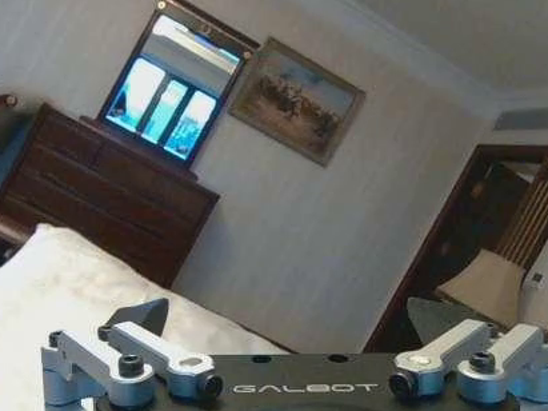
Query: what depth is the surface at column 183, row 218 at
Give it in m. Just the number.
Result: 3.163
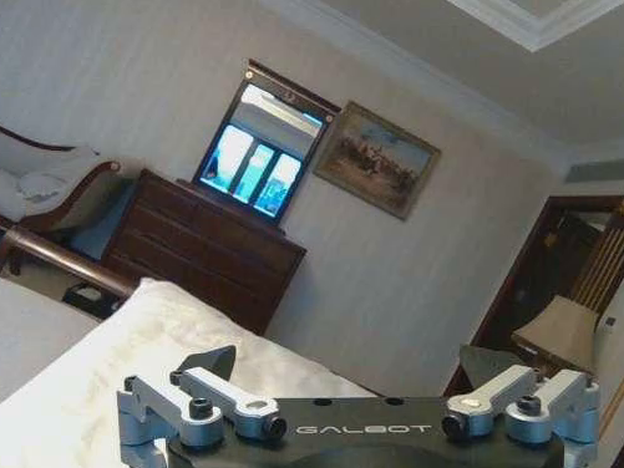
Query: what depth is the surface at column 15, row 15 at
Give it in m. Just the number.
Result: 3.401
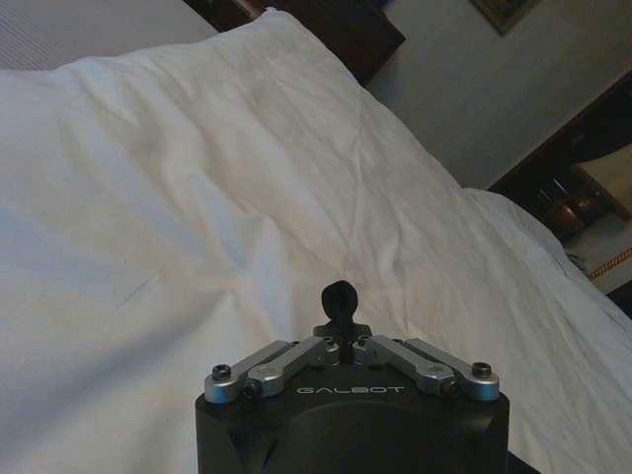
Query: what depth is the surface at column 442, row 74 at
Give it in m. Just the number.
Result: 3.149
